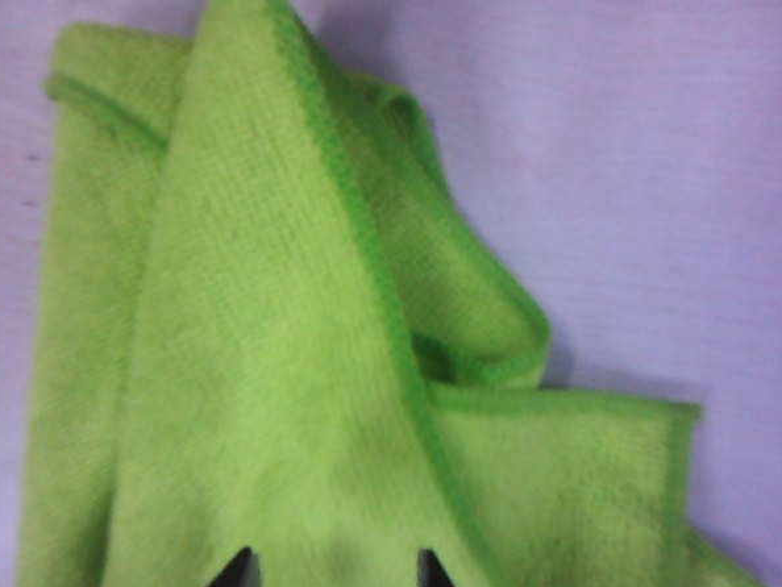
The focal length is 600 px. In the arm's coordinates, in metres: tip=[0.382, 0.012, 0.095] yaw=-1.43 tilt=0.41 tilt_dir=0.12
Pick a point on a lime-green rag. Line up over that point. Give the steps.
Lime-green rag: at (292, 395)
Spot straight below the gripper: (353, 466)
Offset right in the image ≈ -0.014 m
Offset up in the image ≈ 0.016 m
Image right, in the arm's axes = (cos(yaw), sin(yaw)) = (cos(-1.43), sin(-1.43)) = (0.140, -0.990)
Image up, in the arm's axes = (-sin(yaw), cos(yaw)) = (0.990, 0.140)
Move = offset right × image right + offset up × image up = -0.014 × (0.140, -0.990) + 0.016 × (0.990, 0.140) = (0.014, 0.016) m
Goal = tip + move = (0.382, 0.012) + (0.014, 0.016) = (0.396, 0.028) m
Length of the move = √(0.014² + 0.016²) = 0.021 m
Lined up already (within 0.02 m)? 0.021 ≥ 0.02, so no
